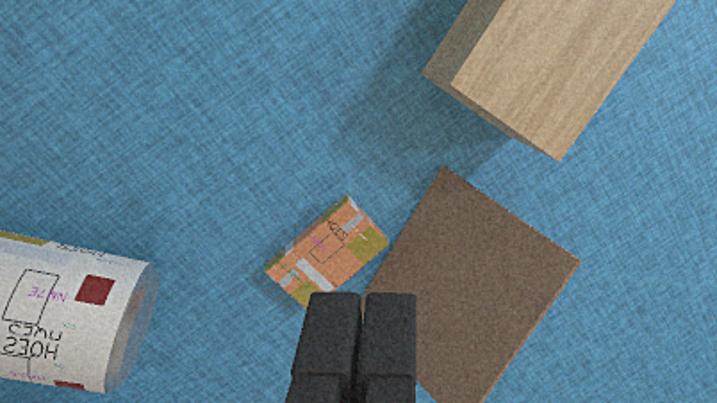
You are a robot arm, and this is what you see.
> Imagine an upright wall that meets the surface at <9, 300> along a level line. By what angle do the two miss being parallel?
54°.
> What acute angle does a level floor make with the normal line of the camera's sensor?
71°.
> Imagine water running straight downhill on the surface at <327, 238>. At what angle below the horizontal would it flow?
0°.
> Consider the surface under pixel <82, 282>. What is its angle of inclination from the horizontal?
61°.
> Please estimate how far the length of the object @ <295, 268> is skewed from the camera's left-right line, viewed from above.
41°.
